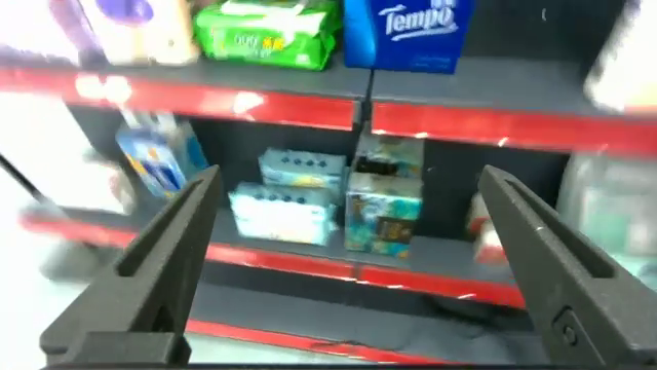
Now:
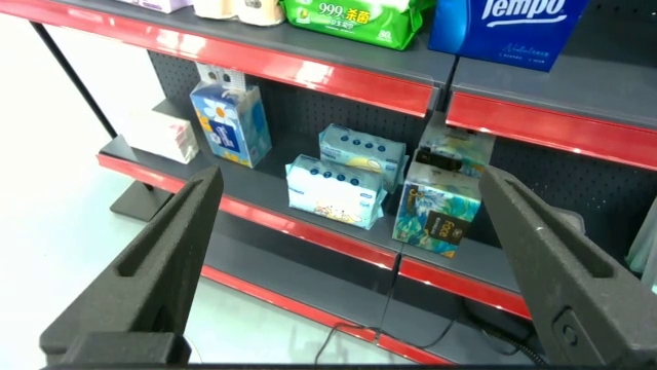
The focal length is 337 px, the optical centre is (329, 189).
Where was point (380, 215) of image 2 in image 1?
[332, 229]
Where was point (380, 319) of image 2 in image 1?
[353, 331]
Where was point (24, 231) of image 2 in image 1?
out of view
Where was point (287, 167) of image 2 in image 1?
[230, 195]
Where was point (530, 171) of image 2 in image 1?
[461, 163]
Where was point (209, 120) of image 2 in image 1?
[142, 162]
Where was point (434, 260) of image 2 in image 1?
[392, 263]
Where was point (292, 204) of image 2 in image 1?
[241, 233]
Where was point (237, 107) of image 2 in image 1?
[171, 146]
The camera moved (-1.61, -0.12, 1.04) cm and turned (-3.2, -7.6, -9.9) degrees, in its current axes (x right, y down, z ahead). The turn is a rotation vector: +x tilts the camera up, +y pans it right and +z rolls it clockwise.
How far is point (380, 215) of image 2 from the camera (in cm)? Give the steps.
Match in image 1: (332, 229)
Lens distortion: small
With the camera's turn undone = (332, 229) rotated by (3.2, 7.6, 9.9) degrees = (371, 214)
Shift in x = 371 - 380 = -9 px, too small to triangulate
Estimated depth ≈ 73.6 cm
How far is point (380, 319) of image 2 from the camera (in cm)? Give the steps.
Match in image 1: (353, 331)
Lens distortion: small
With the camera's turn undone = (353, 331) rotated by (3.2, 7.6, 9.9) degrees = (374, 317)
Shift in x = 374 - 380 = -6 px, too small to triangulate
Estimated depth ≈ 96.7 cm
